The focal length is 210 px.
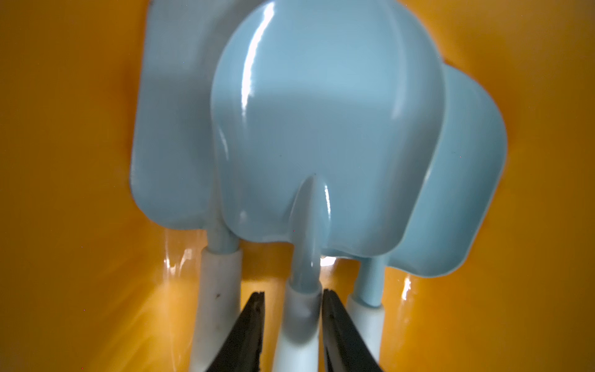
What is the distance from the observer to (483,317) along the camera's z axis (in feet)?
0.27

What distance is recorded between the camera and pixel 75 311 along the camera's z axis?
0.07m

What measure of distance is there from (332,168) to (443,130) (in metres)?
0.05

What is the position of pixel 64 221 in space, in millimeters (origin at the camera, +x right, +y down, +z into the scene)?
(-69, 11, 63)

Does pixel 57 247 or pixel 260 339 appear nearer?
pixel 57 247

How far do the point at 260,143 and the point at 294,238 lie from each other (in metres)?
0.04

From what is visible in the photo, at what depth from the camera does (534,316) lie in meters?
0.07

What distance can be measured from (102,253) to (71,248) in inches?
0.48

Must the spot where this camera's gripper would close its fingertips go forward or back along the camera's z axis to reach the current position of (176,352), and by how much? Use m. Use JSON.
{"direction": "forward", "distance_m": 0.020}

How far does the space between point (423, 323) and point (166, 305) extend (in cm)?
13.3

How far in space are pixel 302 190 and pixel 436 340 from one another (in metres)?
0.10

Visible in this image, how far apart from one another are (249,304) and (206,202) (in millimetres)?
42

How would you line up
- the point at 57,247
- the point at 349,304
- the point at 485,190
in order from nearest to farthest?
the point at 57,247 → the point at 485,190 → the point at 349,304

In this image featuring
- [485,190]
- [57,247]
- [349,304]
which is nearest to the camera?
[57,247]

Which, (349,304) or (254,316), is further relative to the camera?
(349,304)

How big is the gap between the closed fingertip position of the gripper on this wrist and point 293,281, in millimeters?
14

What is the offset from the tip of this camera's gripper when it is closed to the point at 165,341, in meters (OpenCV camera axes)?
(-0.068, 0.029, 0.016)

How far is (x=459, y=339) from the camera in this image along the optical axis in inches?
3.54

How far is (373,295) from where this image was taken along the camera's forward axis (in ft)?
0.33

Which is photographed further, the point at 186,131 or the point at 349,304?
the point at 349,304

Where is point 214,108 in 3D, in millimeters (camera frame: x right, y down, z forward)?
(-28, -24, 74)

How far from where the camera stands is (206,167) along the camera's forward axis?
0.275 ft

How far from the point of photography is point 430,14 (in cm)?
7.3

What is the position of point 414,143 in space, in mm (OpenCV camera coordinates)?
(48, -14, 82)

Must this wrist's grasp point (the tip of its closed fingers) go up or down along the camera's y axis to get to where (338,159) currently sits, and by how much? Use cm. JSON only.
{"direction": "up", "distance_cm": 5.9}

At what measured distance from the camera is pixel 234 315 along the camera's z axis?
0.09m

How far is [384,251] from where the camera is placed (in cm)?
9.0
